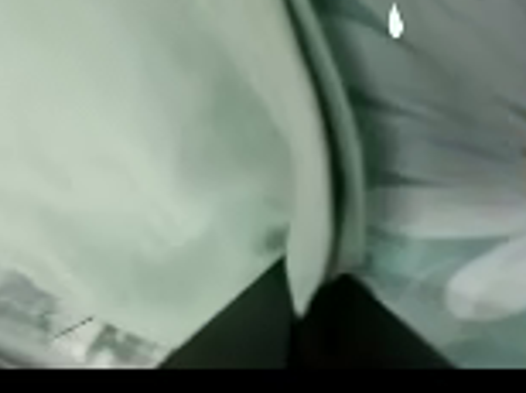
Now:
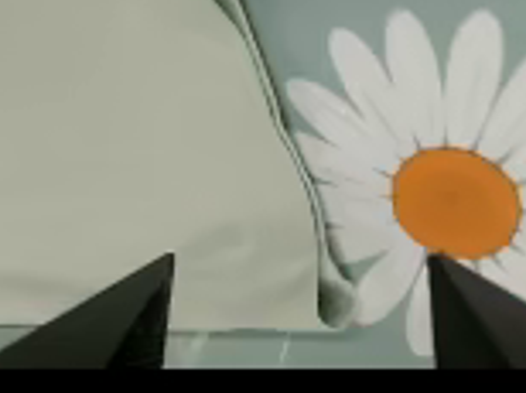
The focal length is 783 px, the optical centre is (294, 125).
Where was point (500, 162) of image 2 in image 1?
out of view
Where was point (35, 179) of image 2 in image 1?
out of view
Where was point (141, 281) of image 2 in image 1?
on the gripper
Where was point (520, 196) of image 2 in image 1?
out of view
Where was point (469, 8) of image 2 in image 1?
out of view
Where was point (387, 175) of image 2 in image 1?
out of view
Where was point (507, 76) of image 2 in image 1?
out of view
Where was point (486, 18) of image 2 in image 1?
out of view
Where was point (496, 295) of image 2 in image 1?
on the gripper
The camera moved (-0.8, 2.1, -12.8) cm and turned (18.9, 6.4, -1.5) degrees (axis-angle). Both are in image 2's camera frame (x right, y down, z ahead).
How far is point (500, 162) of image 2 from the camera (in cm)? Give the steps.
Same point in image 1: out of view, so can't triangulate
Depth by eye ≈ 21.7 cm
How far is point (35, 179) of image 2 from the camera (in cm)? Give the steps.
Same point in image 1: out of view, so can't triangulate
Depth by eye ≈ 30.6 cm
